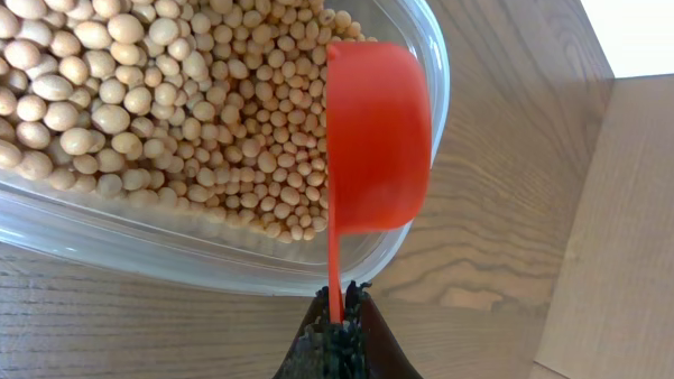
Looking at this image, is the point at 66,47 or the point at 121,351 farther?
the point at 121,351

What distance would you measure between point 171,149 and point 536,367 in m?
0.565

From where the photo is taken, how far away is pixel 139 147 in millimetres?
103

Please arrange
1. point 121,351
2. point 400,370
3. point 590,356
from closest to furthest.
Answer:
point 400,370
point 121,351
point 590,356

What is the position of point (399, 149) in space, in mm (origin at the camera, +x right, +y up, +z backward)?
(16, 10, -91)

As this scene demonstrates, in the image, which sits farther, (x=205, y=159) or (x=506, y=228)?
(x=506, y=228)

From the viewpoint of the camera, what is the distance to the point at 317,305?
0.089 metres

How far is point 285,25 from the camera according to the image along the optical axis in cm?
13.2

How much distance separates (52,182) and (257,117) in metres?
0.074

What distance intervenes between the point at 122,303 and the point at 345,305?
0.119 meters

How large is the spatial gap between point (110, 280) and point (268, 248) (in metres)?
0.069

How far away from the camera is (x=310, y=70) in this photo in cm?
14.4

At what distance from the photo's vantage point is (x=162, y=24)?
98mm

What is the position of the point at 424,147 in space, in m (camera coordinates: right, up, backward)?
(0.022, 0.011, -0.093)

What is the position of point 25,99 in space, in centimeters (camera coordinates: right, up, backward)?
(-7.0, 2.0, -8.0)

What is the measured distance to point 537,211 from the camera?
0.422 m

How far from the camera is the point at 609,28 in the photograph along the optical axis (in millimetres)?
442

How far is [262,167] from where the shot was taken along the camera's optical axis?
14.8 cm

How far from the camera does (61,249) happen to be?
0.082m

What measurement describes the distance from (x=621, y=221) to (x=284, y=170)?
20.12 inches

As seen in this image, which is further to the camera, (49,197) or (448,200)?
(448,200)

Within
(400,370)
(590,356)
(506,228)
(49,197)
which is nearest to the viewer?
(400,370)

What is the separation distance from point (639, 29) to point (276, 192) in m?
0.512
